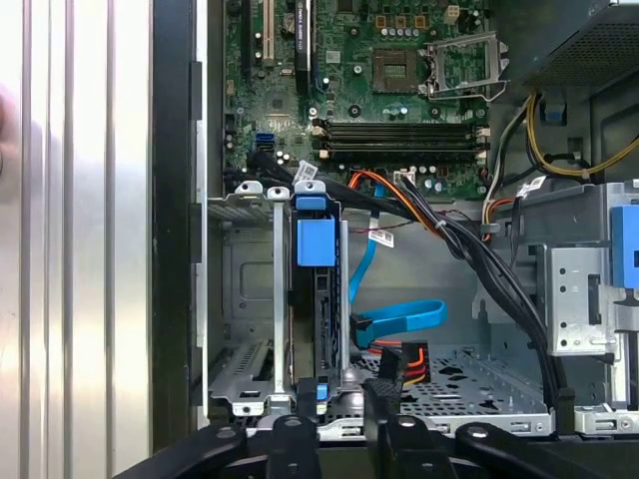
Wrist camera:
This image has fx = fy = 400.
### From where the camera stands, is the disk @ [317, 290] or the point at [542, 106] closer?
disk @ [317, 290]

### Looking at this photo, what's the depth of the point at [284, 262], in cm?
22.4

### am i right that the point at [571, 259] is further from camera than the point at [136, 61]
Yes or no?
no

